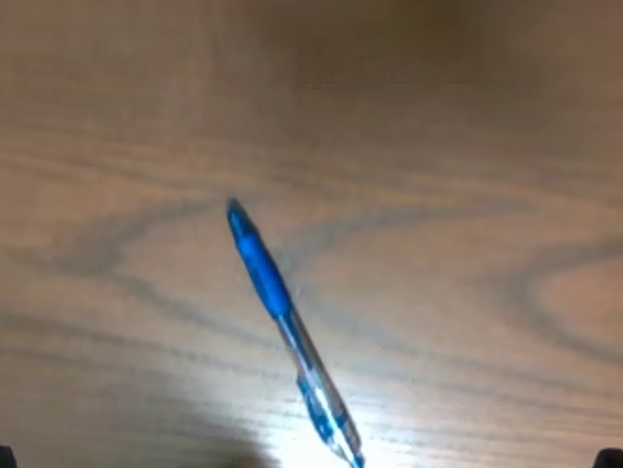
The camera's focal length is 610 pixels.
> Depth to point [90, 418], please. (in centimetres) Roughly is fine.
30 cm
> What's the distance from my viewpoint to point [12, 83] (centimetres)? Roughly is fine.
30 cm
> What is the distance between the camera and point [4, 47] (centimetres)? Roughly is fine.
30 cm
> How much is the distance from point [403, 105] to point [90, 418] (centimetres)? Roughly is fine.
22 cm
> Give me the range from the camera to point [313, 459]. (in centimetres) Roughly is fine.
30 cm
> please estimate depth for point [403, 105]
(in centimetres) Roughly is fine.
29 cm
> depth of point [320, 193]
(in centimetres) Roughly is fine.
29 cm
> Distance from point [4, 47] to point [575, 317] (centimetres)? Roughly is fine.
30 cm
